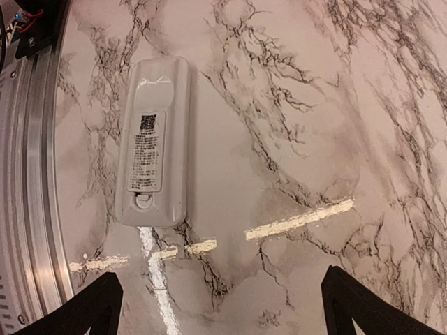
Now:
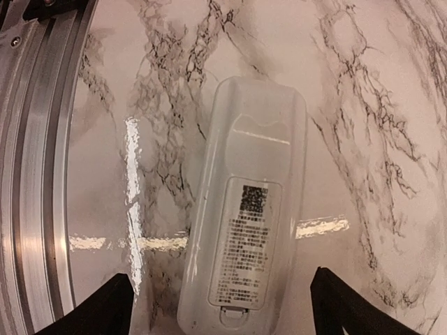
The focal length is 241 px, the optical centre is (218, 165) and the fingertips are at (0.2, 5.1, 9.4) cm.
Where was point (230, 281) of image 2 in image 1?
[138, 173]
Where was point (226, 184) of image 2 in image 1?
[133, 118]
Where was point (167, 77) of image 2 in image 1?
[108, 73]
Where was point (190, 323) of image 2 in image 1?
[120, 212]
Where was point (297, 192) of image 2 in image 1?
[181, 115]
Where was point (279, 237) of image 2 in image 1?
[166, 142]
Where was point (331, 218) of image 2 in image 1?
[223, 135]
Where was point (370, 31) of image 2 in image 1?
[260, 0]
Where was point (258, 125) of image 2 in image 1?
[152, 81]
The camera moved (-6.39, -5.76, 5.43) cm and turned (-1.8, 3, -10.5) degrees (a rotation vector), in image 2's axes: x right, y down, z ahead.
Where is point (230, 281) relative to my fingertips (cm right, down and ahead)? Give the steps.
Match in image 1: (138, 173)
Lens distortion: large, but it mostly cancels out here
With the camera's turn undone = (138, 173) rotated by (1.8, -3, 10.5) degrees = (124, 149)
Shift in y = 149 - 281 = -132 px
Pixels from centre = 149 - 165 = -16 px
Depth = (focal length * move down - pixels from centre * move ahead) / shift = (241 * (-5.76) - (-16) * 5.43) / (-132) = (-1388.16 - (-86.88)) / (-132) = -1301.28 / (-132) = 9.9 cm
Right of the camera ≈ 0.6 cm
Down from the camera ≈ 5.1 cm
Offset = (right, down, depth) - fingertips = (0.6, 5.1, 9.9) - (0.2, 5.1, 9.4) = (0.4, 0.0, 0.5) cm
Between the fingers? yes
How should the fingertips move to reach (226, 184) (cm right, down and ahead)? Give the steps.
Match in image 1: (133, 118)
Lens distortion: small
With the camera's turn undone = (133, 118) rotated by (1.8, -3, 10.5) degrees = (129, 93)
Shift in x = 129 - 226 = -97 px
Pixels from centre = 129 - 218 = -89 px
Depth = (focal length * move right - pixels from centre * move ahead) / shift = (241 * (-6.39) - (-89) * 5.43) / (-97) = (-1539.99 - (-483.27)) / (-97) = -1056.72 / (-97) = 10.9 cm
Right of the camera = (x - centre x) * depth / focal length = (226 - 218) * 10.9 / 241 = 0.4 cm
Down from the camera = (y - centre y) * depth / focal length = (184 - 165) * 10.9 / 241 = 0.9 cm
Offset = (right, down, depth) - fingertips = (0.4, 0.9, 10.9) - (0.2, 5.1, 9.4) = (0.2, -4.2, 1.5) cm
Between the fingers? no
